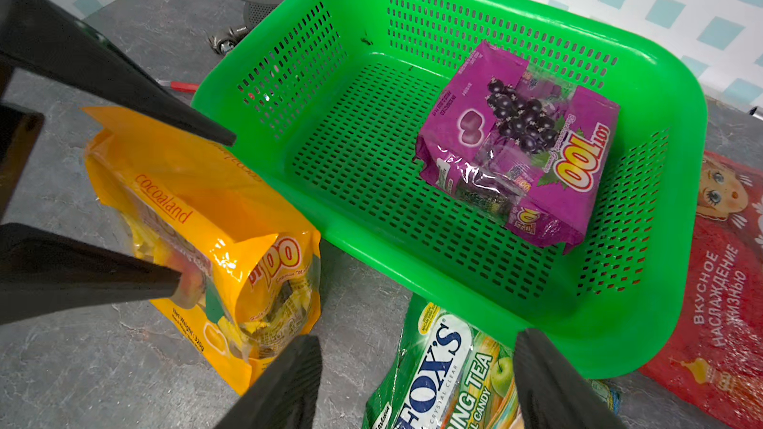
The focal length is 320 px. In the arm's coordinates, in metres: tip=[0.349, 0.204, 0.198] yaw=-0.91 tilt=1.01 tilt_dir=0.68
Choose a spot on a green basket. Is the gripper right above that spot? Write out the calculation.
Green basket: at (690, 106)
Where the gripper would land: (423, 375)
Error right in the picture ≈ 0.208 m
Error up in the picture ≈ 0.169 m
Picture right, in the arm's axes = (cos(yaw), sin(yaw)) = (cos(-0.91), sin(-0.91)) = (0.614, -0.790)
Picture up, in the arm's axes = (-sin(yaw), cos(yaw)) = (0.790, 0.614)
Move = error right × picture right + error up × picture up = 0.208 × (0.614, -0.790) + 0.169 × (0.790, 0.614) = (0.261, -0.061) m
Goal = tip + move = (0.349, 0.204) + (0.261, -0.061) = (0.610, 0.143) m
Distance to move = √(0.261² + (-0.061)²) = 0.268 m
Lined up (within 0.02 m)? 0.268 ≥ 0.02, so no
